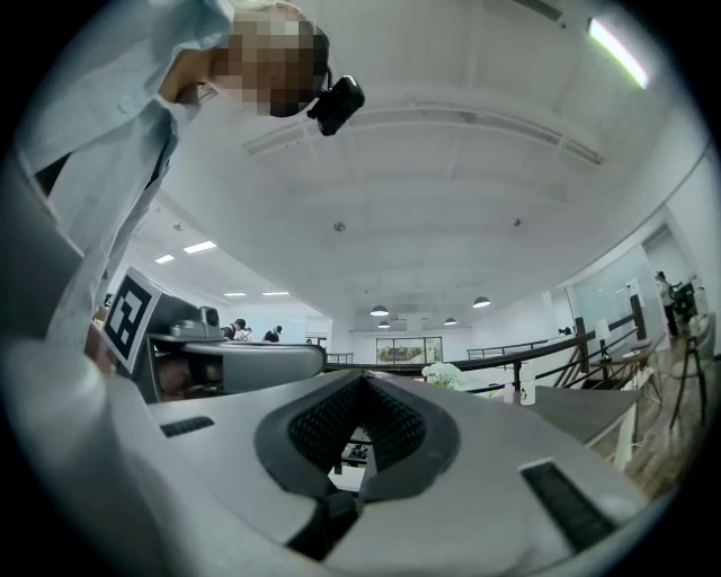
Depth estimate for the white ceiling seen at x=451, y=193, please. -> 260 centimeters.
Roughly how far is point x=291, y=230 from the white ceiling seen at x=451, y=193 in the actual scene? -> 302 centimeters.
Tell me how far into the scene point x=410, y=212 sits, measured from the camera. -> 311 centimeters.
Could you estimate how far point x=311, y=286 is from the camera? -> 402 centimeters.
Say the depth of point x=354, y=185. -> 259 centimeters.
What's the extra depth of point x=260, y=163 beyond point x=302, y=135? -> 40 centimeters.
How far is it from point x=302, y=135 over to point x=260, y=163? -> 89 centimeters.
